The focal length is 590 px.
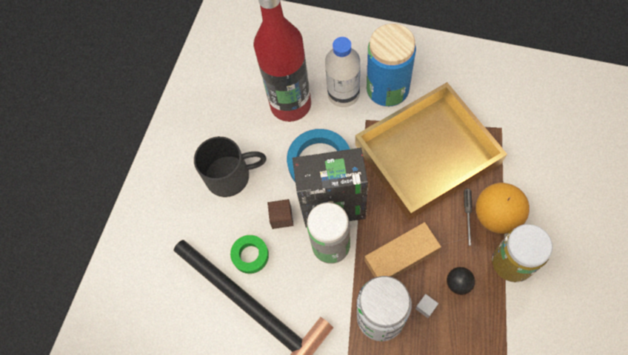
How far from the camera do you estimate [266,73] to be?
0.914 meters

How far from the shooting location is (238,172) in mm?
946

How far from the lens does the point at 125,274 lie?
0.959m

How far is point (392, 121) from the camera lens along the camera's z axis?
3.299 ft

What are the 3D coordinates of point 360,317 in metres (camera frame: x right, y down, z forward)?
(0.064, 0.193, 0.807)

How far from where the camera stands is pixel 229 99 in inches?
42.22

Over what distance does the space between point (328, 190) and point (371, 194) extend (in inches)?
6.90

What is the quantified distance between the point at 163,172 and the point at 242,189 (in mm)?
147

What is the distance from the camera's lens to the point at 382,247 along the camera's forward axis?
916mm

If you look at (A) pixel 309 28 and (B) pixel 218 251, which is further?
(A) pixel 309 28

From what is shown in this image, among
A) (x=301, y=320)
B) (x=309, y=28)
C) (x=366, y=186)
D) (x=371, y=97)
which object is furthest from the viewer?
(x=309, y=28)

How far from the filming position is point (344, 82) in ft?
3.193

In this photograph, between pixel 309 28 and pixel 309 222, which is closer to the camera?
pixel 309 222

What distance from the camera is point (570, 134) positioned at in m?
1.002

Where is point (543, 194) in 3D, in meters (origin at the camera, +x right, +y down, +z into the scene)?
(0.378, 0.027, 0.965)

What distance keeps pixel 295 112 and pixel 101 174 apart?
97.8 cm

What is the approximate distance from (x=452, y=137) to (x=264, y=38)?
37.3 cm
